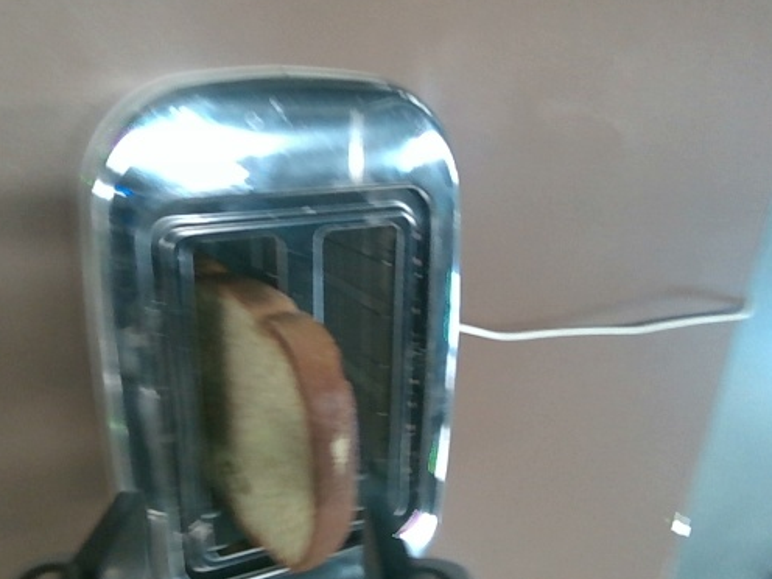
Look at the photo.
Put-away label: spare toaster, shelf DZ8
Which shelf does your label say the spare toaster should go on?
The spare toaster should go on shelf DZ8.
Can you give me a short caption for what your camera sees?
A toaster seen from above, with its contents sticking out of one slot and a cord running off to the side.
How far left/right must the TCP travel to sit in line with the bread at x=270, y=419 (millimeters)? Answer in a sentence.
The arm's lateral step to align the jaws with the bread at x=270, y=419 is 1 mm to the right.
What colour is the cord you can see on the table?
The cord is white.
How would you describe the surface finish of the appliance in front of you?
Shiny and reflective
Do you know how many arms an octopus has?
An octopus has eight arms.
